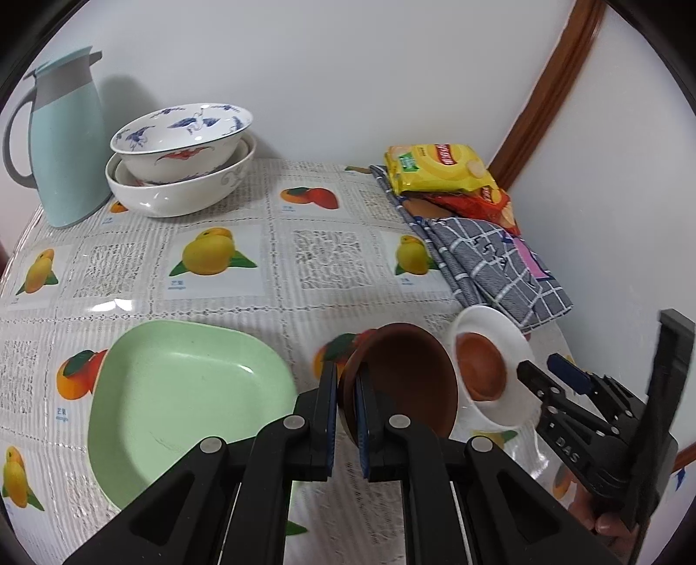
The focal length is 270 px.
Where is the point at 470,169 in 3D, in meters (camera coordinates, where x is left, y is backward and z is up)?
(-0.207, -0.363, 0.217)

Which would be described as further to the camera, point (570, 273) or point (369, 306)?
point (570, 273)

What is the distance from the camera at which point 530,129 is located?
0.418 metres

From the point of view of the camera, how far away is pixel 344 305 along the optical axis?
0.860ft

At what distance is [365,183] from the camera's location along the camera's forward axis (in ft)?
1.387

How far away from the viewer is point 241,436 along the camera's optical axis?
0.159 meters

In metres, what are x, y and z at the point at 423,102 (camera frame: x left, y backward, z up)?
(-0.150, -0.381, 0.375)

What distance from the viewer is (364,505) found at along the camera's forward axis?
161 millimetres

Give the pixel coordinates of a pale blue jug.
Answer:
(65, 139)

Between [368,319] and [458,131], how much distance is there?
0.484 metres

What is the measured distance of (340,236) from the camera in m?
0.318

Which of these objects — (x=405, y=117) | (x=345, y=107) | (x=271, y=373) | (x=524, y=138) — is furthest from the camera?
(x=524, y=138)

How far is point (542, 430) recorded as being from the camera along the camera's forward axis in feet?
0.392

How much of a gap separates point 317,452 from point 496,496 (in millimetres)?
52

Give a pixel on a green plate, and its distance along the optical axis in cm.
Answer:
[183,400], 15.8 cm

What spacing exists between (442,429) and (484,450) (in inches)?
2.44

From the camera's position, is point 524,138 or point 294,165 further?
point 524,138

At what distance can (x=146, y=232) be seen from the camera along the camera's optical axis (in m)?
0.236

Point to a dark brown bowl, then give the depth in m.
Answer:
(409, 383), 0.139 m

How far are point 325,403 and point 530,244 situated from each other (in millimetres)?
659
